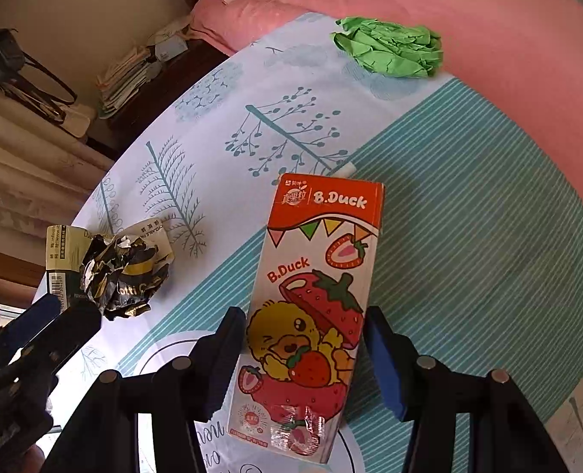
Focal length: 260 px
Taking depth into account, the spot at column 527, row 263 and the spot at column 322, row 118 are 6.8 inches apart.
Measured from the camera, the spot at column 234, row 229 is 7.0 inches away.
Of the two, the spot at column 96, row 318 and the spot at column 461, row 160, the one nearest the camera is the spot at column 96, row 318.
